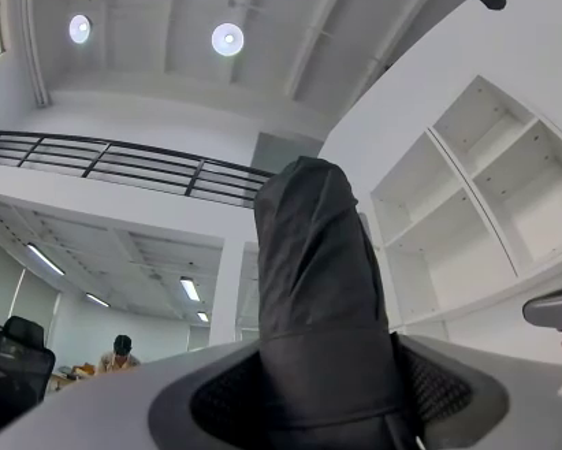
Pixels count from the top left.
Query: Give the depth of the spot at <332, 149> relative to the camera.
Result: 2.38 m.
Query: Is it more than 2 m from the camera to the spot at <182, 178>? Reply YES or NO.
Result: YES.
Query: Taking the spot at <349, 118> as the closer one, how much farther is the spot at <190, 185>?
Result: 0.54 m.
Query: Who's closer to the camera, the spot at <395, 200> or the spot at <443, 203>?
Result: The spot at <443, 203>.
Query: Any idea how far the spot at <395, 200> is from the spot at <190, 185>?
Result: 2.46 m.
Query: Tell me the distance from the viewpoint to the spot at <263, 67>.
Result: 4.09 m.
